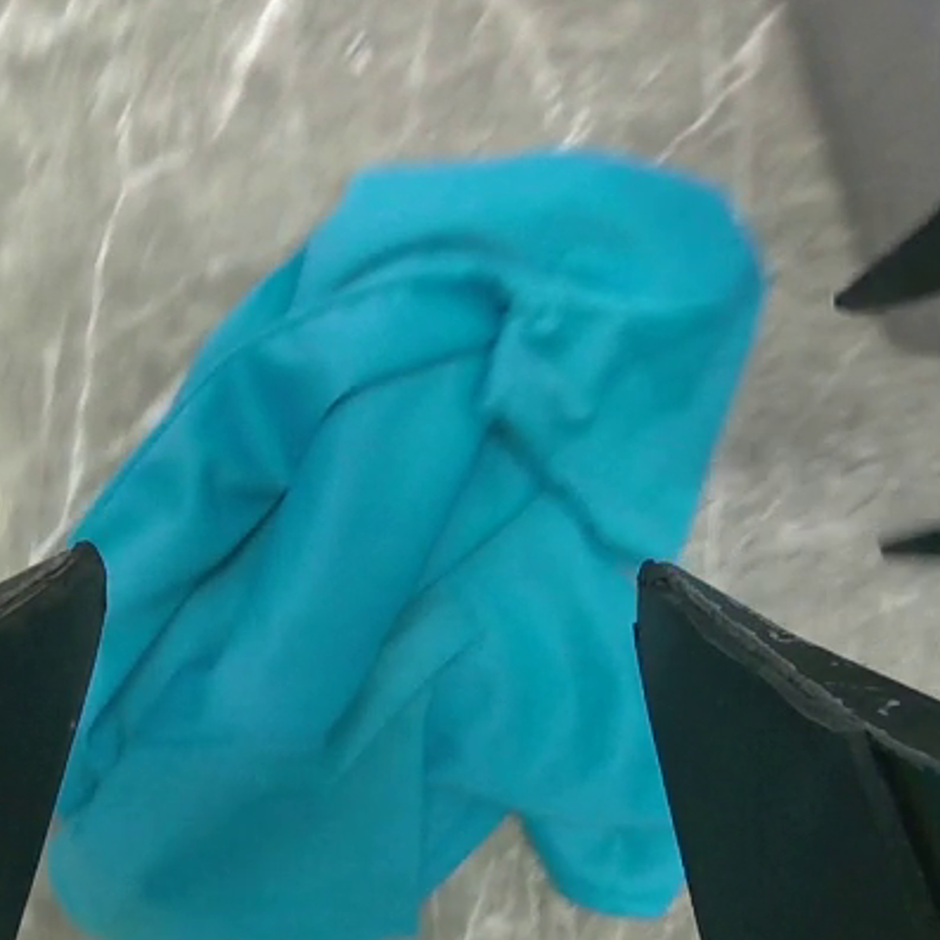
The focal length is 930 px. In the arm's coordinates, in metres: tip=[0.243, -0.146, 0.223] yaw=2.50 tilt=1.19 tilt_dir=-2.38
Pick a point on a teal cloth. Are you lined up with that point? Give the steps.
Teal cloth: pixel (389, 514)
Where the gripper would land if lowered vertically: (175, 650)
Error right in the image ≈ 0.063 m
Error up in the image ≈ 0.046 m
Image right, in the arm's axes = (cos(yaw), sin(yaw)) = (cos(2.50), sin(2.50)) = (-0.801, 0.598)
Image up, in the arm's axes = (-sin(yaw), cos(yaw)) = (-0.598, -0.801)
Move = error right · image right + error up · image up = 0.063 · (-0.801, 0.598) + 0.046 · (-0.598, -0.801) = (-0.078, 0.001) m
Goal = tip + move = (0.243, -0.146) + (-0.078, 0.001) = (0.165, -0.145) m
Distance to move = √((-0.078)² + 0.001²) = 0.078 m
Lined up (within 0.02 m)? 0.078 ≥ 0.02, so no
